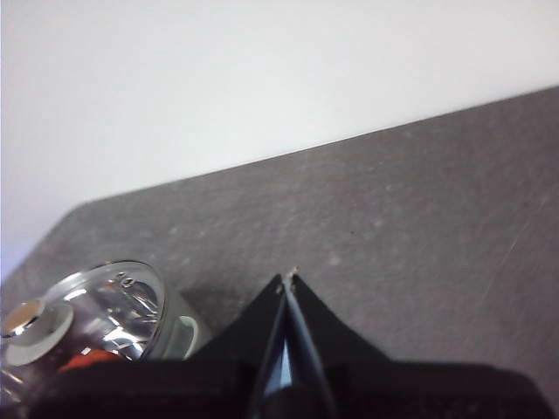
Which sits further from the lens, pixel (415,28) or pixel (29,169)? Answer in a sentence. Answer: Pixel (29,169) is the farther one.
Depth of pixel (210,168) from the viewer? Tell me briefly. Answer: Depth: 36.0 inches.
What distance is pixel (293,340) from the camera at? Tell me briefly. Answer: Around 4.2 inches.
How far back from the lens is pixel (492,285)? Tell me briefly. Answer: Around 17.2 inches.
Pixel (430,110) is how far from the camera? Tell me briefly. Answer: About 29.3 inches from the camera.
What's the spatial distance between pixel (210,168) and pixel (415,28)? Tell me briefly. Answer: 20.2 inches or so.
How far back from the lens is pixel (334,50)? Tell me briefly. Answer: Roughly 27.6 inches.
